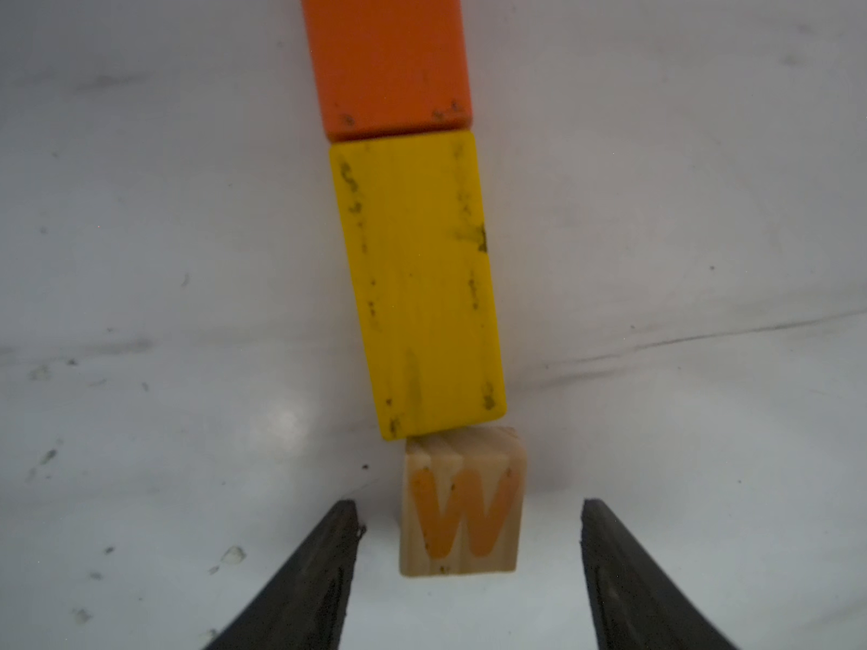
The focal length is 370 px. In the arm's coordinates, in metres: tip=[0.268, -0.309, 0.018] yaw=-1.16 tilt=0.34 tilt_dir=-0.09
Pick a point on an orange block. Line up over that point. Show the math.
Orange block: at (387, 66)
Where the gripper would land: (471, 522)
Offset right in the image ≈ -0.017 m
Offset up in the image ≈ 0.097 m
Image right, in the arm's axes = (cos(yaw), sin(yaw)) = (cos(-1.16), sin(-1.16)) = (0.399, -0.917)
Image up, in the arm's axes = (-sin(yaw), cos(yaw)) = (0.917, 0.399)
Move = offset right × image right + offset up × image up = -0.017 × (0.399, -0.917) + 0.097 × (0.917, 0.399) = (0.082, 0.054) m
Target = tip + move = (0.268, -0.309) + (0.082, 0.054) = (0.350, -0.255) m
Length of the move = √(0.082² + 0.054²) = 0.098 m
Lined up before the move (within 0.02 m)? 0.098 ≥ 0.02, so no
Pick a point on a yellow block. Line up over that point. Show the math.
Yellow block: at (420, 280)
Where the gripper would land: (471, 522)
Offset right in the image ≈ -0.012 m
Offset up in the image ≈ 0.061 m
Image right, in the arm's axes = (cos(yaw), sin(yaw)) = (cos(-1.16), sin(-1.16)) = (0.399, -0.917)
Image up, in the arm's axes = (-sin(yaw), cos(yaw)) = (0.917, 0.399)
Move = offset right × image right + offset up × image up = -0.012 × (0.399, -0.917) + 0.061 × (0.917, 0.399) = (0.051, 0.035) m
Target = tip + move = (0.268, -0.309) + (0.051, 0.035) = (0.319, -0.274) m
Length of the move = √(0.051² + 0.035²) = 0.062 m
Lined up before the move (within 0.02 m)? 0.062 ≥ 0.02, so no
